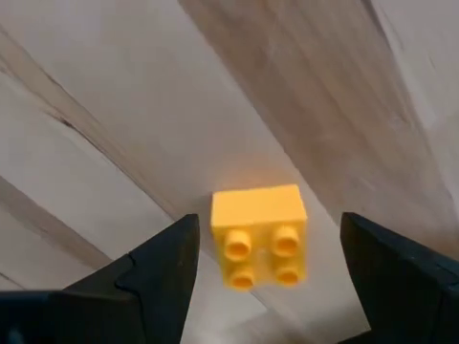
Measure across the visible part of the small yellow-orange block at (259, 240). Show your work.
Physical span ≈ 3.5 cm
Endpoints: (255, 188), (264, 283)
Span in pixels = sqrt((264 - 255)^2 + (283 - 188)^2) = 95 px
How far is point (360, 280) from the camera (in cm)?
9.1
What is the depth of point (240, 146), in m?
0.11
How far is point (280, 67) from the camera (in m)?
0.10
